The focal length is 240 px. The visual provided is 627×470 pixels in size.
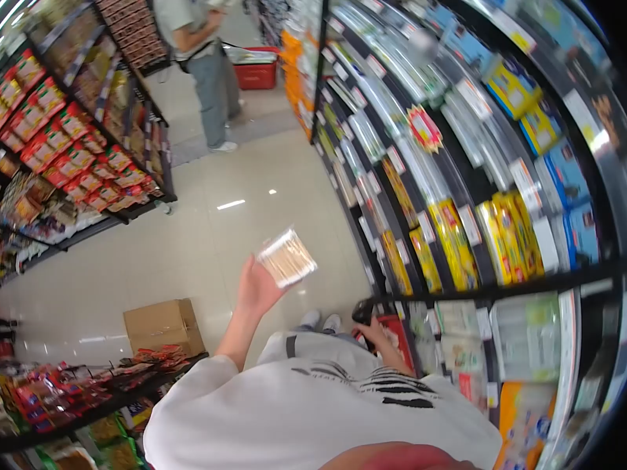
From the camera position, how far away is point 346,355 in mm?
498

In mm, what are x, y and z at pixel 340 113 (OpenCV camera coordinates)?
(143, -596, 1073)

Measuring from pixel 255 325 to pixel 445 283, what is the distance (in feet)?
2.026

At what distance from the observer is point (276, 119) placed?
180.3 cm

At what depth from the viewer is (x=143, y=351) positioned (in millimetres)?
958

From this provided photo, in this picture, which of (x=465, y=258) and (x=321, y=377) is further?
(x=465, y=258)

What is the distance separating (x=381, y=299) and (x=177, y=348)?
3.823 ft

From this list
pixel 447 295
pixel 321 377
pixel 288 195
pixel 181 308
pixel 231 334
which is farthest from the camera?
pixel 288 195

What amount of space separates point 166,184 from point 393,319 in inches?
70.18

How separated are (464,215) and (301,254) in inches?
17.84

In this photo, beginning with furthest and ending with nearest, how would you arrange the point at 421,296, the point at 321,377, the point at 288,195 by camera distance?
the point at 288,195, the point at 421,296, the point at 321,377

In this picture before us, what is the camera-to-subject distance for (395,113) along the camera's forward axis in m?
0.737

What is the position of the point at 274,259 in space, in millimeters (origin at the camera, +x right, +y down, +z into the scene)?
(-66, 42, 401)

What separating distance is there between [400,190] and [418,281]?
38.3 cm

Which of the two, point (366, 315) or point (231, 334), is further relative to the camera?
point (366, 315)

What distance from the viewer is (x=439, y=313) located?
2.535 feet

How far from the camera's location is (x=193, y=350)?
45.15 inches

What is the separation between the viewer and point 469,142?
0.531 meters

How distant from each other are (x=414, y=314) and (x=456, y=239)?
49.2 cm

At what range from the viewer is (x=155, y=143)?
142.2 centimetres

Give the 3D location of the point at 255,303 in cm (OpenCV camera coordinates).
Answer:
(-10.6, 12.8, 42.6)

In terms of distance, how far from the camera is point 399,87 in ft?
1.967

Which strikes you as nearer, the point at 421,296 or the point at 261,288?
the point at 261,288
